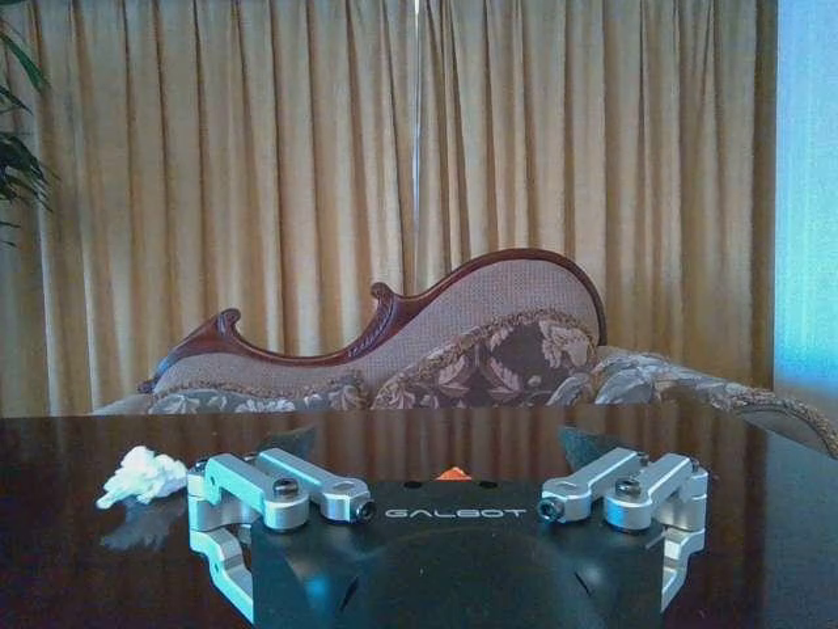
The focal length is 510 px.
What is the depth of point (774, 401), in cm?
99.4
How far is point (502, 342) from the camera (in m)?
1.594
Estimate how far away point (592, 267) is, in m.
2.376
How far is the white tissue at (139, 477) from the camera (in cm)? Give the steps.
Physical size ≈ 4.5 cm
Edges: (137, 447), (142, 502)
Apparent size = √((142 - 137)² + (502 - 447)²) = 55 px
Distance = focal length · physical size / apparent size = 510 · 4.5 / 55 = 41.7 cm
